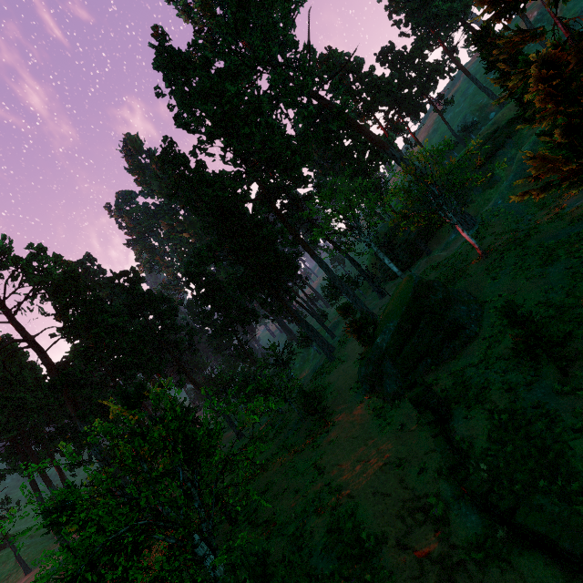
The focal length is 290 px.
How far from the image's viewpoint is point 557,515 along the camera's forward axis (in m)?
7.82

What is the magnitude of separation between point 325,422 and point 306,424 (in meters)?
2.73

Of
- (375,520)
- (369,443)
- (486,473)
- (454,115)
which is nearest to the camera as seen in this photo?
(486,473)

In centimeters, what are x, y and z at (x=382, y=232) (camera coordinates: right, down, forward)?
(1653, -1071, 5316)

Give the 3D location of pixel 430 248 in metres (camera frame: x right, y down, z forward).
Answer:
(22.25, -6.93, 46.69)

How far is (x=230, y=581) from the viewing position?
422 centimetres

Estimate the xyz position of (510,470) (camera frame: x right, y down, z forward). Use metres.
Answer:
(7.30, 5.96, 9.71)

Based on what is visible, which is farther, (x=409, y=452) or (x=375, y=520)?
(x=409, y=452)

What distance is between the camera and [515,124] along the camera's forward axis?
129 feet

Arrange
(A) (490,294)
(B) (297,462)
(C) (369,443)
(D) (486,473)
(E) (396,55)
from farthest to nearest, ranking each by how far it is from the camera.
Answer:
(E) (396,55) → (B) (297,462) → (A) (490,294) → (C) (369,443) → (D) (486,473)

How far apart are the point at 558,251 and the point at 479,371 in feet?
31.4

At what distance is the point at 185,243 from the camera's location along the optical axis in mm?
74062

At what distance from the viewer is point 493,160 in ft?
134

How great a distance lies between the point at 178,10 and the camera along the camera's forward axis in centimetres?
4478

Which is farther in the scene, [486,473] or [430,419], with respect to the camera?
[430,419]

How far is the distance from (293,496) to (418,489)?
842cm

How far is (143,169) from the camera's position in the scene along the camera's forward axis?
7425 centimetres

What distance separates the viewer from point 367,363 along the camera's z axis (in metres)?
20.6

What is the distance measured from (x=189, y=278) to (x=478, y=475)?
4093 centimetres

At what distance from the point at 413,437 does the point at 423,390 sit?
3.49m

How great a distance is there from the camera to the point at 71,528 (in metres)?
9.52

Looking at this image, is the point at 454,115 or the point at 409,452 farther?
the point at 454,115

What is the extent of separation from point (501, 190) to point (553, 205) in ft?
30.1
